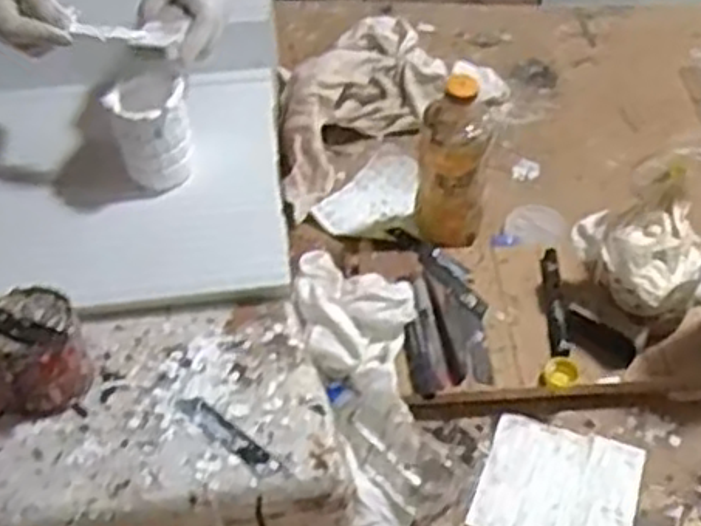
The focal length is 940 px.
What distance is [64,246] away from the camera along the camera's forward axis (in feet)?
2.685

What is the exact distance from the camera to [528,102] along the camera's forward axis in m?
1.116

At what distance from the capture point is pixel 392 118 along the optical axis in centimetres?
107.4

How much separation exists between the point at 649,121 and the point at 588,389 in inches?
16.25

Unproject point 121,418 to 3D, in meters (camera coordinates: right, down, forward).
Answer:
(-0.167, 0.114, 0.698)

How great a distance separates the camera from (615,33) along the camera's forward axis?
1.192m

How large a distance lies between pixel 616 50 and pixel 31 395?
830 millimetres

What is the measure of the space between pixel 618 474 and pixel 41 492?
450mm

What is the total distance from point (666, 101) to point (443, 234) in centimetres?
37.0

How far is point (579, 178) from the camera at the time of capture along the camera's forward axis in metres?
1.032

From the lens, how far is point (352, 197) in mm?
999

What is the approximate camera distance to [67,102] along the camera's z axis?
0.946 metres

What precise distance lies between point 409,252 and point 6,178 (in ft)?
1.236

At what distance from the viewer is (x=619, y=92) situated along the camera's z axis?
1.115 meters

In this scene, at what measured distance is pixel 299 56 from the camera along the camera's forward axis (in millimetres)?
1183

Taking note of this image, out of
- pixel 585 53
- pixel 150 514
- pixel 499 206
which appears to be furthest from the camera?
pixel 585 53

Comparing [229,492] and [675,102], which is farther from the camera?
[675,102]

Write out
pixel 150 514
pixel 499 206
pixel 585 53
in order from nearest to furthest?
pixel 150 514, pixel 499 206, pixel 585 53

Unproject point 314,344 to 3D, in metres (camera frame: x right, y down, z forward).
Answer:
(-0.030, 0.068, 0.789)

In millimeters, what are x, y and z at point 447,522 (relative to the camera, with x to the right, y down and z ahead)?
(78, 206, 744)

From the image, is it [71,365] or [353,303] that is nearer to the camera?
[71,365]

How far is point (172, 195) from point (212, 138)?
89 millimetres

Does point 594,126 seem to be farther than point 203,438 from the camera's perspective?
Yes
